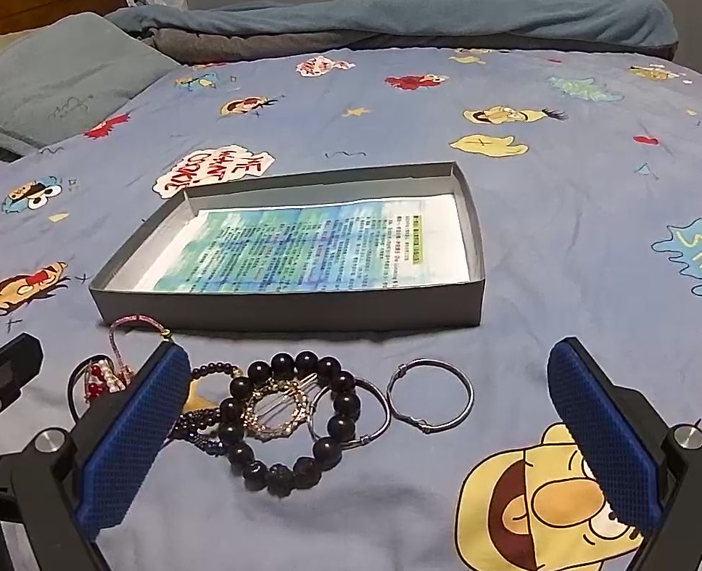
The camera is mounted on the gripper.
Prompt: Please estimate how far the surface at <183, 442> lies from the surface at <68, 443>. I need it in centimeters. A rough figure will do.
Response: 19 centimeters

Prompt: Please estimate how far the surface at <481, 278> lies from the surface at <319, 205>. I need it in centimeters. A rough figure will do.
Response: 23 centimeters

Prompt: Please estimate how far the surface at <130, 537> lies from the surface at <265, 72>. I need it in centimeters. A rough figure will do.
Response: 104 centimeters

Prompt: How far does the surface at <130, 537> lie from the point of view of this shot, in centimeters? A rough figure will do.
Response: 20 centimeters

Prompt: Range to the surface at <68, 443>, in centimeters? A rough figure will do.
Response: 7 centimeters

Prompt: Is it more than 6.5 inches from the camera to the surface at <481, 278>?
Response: yep

